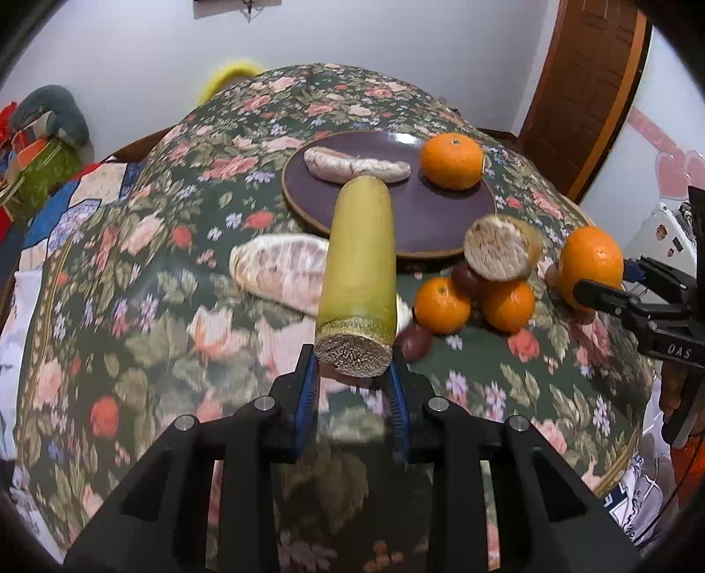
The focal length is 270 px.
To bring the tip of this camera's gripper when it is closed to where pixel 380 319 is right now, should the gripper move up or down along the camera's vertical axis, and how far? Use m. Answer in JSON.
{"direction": "up", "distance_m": 0.021}

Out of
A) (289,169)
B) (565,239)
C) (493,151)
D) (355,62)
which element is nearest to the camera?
(289,169)

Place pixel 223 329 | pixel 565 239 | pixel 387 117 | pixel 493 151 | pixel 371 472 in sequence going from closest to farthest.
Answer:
pixel 371 472, pixel 223 329, pixel 565 239, pixel 493 151, pixel 387 117

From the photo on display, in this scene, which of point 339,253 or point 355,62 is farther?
point 355,62

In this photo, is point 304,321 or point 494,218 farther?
point 304,321

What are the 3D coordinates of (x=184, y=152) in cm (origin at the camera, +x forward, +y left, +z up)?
(33.9, 27.4, 21.4)

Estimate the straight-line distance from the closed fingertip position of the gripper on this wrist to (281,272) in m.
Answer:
0.064

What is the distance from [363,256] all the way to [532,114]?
2.412 metres

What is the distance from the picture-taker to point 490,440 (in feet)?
0.204

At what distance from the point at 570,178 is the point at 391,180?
206.6cm

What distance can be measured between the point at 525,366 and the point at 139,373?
220 millimetres

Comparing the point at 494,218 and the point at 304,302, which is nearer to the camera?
the point at 494,218

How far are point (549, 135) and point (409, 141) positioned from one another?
83.08 inches

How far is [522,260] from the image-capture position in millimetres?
113

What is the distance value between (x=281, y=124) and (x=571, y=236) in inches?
15.11

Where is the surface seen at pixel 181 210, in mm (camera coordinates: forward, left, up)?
(185, 142, 61)

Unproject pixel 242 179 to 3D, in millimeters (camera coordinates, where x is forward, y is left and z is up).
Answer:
(227, 104, 99)

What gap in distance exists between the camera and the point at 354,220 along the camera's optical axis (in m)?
0.132

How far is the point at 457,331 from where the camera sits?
15.2cm

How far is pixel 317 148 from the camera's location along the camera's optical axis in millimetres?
240

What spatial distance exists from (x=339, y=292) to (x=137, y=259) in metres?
0.163

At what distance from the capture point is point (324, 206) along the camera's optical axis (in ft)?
0.679

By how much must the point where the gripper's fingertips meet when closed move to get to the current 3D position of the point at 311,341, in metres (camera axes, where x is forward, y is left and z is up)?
(0.011, 0.022, 0.004)

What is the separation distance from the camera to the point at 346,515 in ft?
0.267

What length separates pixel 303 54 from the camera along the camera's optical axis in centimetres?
97.4

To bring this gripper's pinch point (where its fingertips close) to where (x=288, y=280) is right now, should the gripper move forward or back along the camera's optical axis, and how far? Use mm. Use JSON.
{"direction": "forward", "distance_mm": 23}

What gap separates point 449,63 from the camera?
1206 mm
